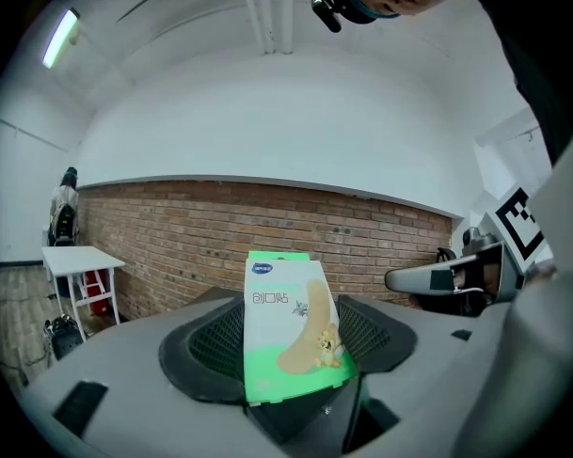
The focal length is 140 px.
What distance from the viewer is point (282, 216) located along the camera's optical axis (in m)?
0.84

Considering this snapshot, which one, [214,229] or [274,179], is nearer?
[274,179]

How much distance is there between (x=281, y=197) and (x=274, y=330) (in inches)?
31.69

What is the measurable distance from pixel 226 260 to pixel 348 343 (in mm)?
861

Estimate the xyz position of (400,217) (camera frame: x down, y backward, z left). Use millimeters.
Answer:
(-76, -827, -797)

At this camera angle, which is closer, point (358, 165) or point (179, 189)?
point (358, 165)

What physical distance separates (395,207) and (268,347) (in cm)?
110.6

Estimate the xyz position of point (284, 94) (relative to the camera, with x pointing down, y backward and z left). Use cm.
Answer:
(-91.4, -74.0, 2.0)

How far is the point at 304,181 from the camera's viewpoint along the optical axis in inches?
28.31

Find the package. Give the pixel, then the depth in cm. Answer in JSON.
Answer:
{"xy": [293, 326], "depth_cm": 8.2}

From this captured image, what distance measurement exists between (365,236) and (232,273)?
2.801 ft

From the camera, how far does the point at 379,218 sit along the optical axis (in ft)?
2.72

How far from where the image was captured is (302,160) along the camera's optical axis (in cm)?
71.7

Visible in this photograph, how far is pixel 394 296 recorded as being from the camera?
2.577ft

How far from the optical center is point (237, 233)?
832 millimetres

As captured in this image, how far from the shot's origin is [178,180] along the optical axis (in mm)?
857

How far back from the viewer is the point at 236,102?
74.4 centimetres
